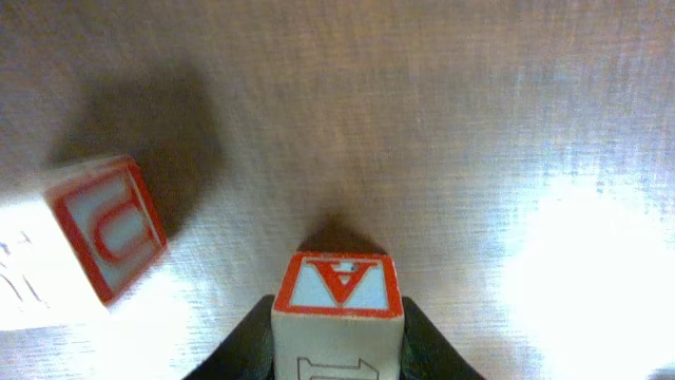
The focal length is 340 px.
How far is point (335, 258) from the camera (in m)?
0.093
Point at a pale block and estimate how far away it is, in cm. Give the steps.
Location: (339, 307)
Edge pixels: (271, 316), (403, 316)
Size in the image = 403 - 271 = 132 px
Actual size ~ 2.8 cm
Distance = focal length * actual size / size in the image = 340 * 2.8 / 132 = 7.2 cm
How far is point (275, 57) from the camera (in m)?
0.086
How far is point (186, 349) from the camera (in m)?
0.118
